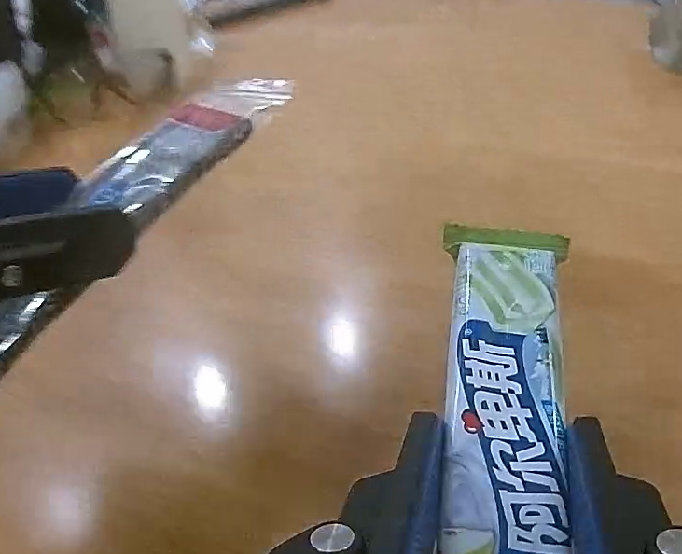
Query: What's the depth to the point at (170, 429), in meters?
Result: 0.195 m
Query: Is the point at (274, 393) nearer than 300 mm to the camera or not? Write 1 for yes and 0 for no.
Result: 1
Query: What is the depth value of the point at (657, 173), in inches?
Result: 10.4 in
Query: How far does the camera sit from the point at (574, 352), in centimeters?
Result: 18.9 cm
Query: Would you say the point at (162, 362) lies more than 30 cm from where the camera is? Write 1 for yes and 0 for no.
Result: 0
